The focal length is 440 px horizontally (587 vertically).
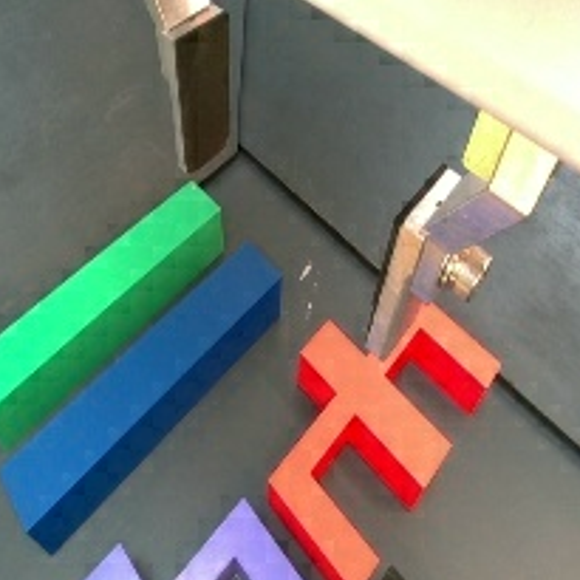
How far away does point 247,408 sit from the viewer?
1.014ft

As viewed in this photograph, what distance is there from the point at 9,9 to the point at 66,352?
0.195m

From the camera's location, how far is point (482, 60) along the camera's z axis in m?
0.065

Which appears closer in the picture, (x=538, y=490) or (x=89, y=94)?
(x=538, y=490)

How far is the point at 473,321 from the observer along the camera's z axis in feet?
1.095

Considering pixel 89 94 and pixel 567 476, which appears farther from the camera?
pixel 89 94

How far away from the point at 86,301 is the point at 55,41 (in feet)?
0.518

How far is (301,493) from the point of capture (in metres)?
0.252

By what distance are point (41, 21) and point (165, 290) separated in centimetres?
17.8

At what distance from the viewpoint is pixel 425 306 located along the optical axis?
32.3 centimetres

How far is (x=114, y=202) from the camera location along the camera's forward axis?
14.15 inches

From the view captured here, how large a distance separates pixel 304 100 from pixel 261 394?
20.6 centimetres

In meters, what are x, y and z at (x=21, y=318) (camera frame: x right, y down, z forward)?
(-0.185, 0.014, 0.291)

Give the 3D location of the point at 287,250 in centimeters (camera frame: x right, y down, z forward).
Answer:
(-0.3, -2.5, 38.3)

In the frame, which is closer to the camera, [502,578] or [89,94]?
[502,578]

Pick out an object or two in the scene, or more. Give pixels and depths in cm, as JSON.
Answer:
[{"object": "blue bar", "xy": [148, 394], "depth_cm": 26.9}, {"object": "green bar", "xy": [97, 306], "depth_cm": 29.8}]

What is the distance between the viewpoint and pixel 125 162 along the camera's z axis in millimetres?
366

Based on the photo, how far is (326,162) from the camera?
15.50 inches
